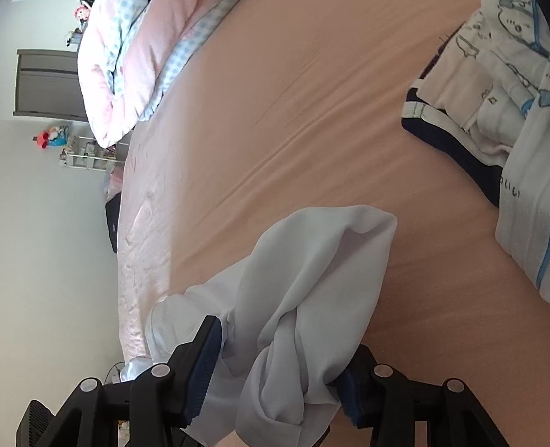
(1) Now find how far point 87,321 is from point 155,128. (Unit: meters)
Solution: Approximately 1.743 metres
(2) What distance separates point 155,128 from the camera in meters?
Solution: Approximately 0.726 metres
(3) Not the pixel distance, the real one: how far is point 169,205 from point 202,305 in meters?
Solution: Approximately 0.280 metres
(4) Compute the depth of point 155,302 in camera coordinates. (Unit: meters)
Solution: Approximately 0.467 metres
(5) i need the depth for point 202,305
(Unit: meters)
Solution: Approximately 0.240 metres
(6) distance from camera to point 169,205 in meters?
Solution: Approximately 0.460 metres
